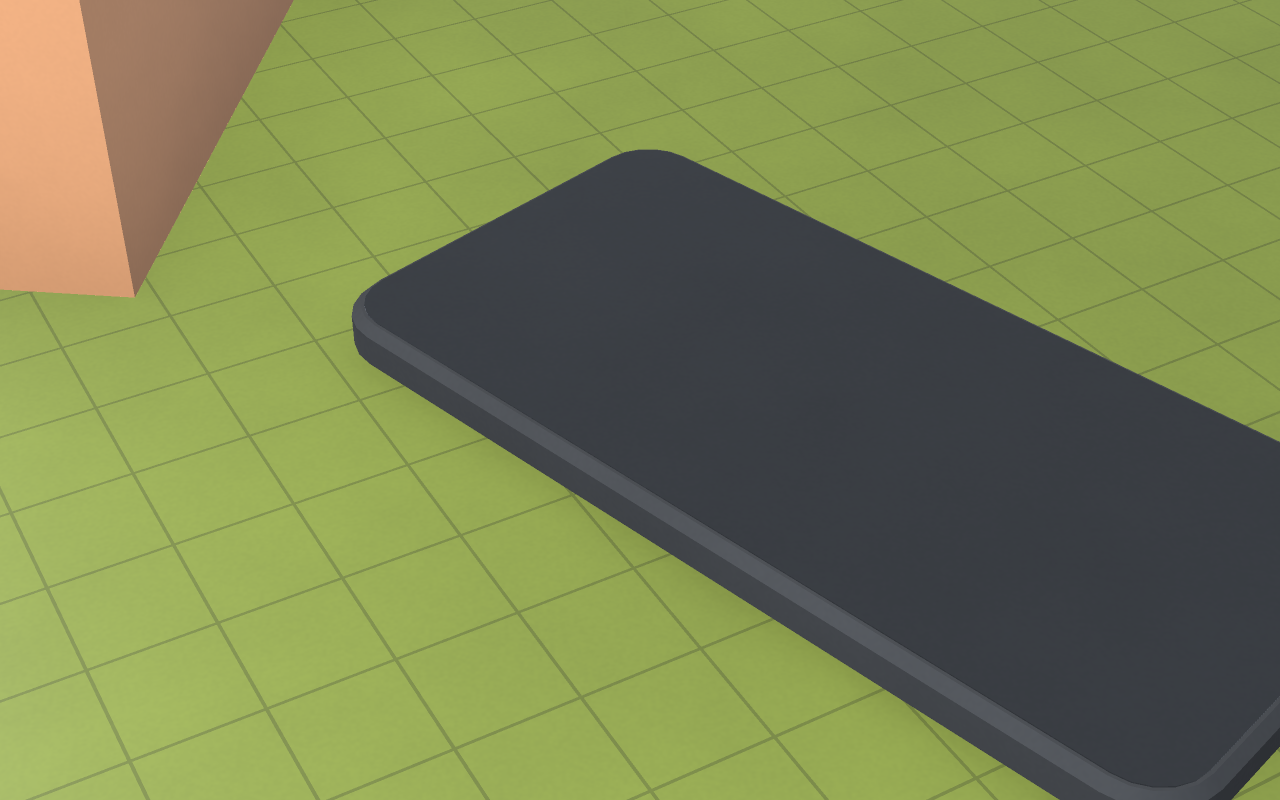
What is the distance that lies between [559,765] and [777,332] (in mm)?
84

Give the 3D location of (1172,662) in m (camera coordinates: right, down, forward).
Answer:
(0.065, 0.032, 0.236)

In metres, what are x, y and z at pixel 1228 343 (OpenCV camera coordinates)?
(0.092, -0.009, 0.303)

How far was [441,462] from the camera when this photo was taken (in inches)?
10.98

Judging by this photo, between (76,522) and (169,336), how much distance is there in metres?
0.044

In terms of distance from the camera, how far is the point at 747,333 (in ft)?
0.952

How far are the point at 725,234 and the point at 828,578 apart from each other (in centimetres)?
8.2

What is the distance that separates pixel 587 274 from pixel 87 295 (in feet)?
0.266

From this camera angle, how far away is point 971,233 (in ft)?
1.075

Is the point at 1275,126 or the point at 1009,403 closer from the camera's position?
the point at 1009,403

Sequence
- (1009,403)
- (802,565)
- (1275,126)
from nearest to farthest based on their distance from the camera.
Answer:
(802,565), (1009,403), (1275,126)

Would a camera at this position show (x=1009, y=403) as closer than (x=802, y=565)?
No

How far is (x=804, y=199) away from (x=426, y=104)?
0.076 meters

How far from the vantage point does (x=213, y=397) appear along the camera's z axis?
0.954ft

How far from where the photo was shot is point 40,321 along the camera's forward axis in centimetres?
30.6

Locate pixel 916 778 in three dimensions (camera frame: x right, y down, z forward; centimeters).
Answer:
(3.3, 4.5, 23.2)

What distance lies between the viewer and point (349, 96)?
0.364 meters

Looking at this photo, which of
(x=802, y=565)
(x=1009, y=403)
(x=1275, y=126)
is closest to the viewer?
(x=802, y=565)

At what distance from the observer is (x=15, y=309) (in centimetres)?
30.9

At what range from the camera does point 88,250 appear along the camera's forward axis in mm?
307

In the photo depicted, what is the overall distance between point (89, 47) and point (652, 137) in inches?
4.22

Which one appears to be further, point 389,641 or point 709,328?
point 709,328

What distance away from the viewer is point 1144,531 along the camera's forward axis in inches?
10.05
